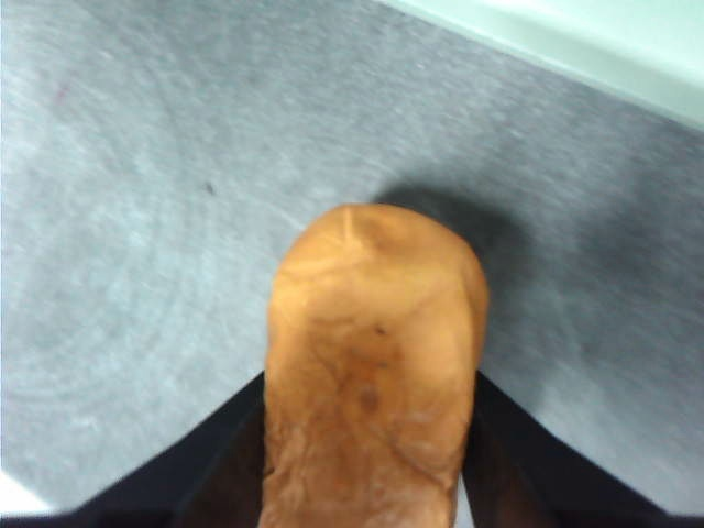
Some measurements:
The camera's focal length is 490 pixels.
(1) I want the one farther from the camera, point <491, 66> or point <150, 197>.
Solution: point <150, 197>
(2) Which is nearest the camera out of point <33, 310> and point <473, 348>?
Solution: point <473, 348>
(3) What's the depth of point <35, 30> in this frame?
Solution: 17.5 cm
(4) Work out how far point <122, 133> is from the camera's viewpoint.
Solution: 16.7 cm
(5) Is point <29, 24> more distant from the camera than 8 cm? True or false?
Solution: true
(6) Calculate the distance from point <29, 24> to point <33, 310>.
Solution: 10.3 cm
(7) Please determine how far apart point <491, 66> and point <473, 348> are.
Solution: 7.5 cm
